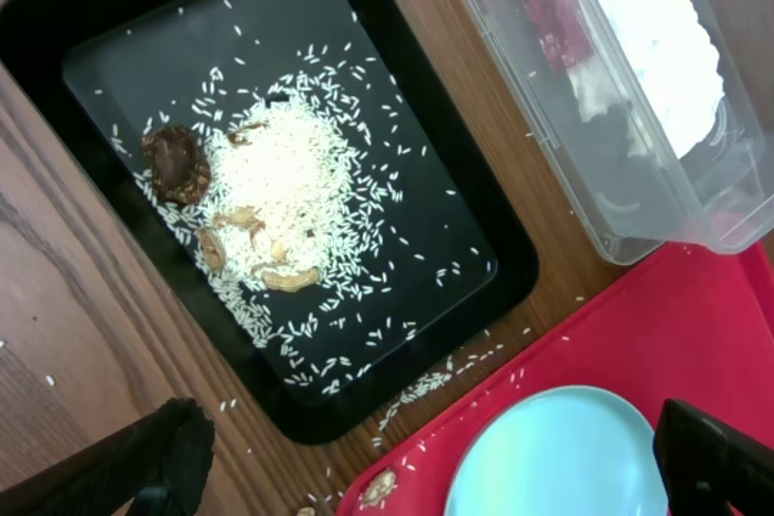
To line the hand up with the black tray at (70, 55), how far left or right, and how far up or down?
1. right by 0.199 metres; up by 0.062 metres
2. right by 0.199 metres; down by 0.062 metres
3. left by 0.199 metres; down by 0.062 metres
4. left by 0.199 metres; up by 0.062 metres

4.

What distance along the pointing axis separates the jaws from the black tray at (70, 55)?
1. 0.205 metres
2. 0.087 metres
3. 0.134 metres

1.

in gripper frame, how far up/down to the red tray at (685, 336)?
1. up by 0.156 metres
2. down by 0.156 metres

2.

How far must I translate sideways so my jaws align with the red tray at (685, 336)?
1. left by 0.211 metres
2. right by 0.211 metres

2.

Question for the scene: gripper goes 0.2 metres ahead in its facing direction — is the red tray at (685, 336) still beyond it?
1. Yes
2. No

1.

